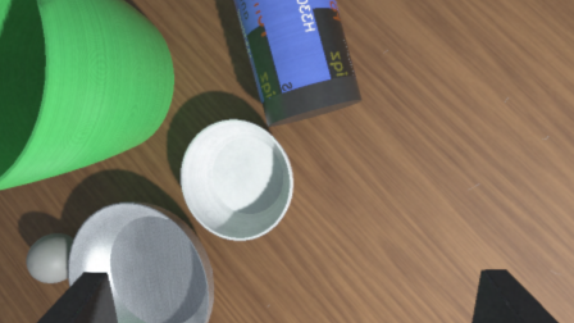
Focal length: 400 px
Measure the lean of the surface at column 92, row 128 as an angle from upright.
5 degrees
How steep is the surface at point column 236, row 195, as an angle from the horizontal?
0 degrees
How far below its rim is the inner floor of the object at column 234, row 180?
2.4 cm
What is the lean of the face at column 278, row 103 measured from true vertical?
65 degrees
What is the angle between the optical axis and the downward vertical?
18 degrees
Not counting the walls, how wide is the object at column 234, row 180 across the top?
8.3 cm
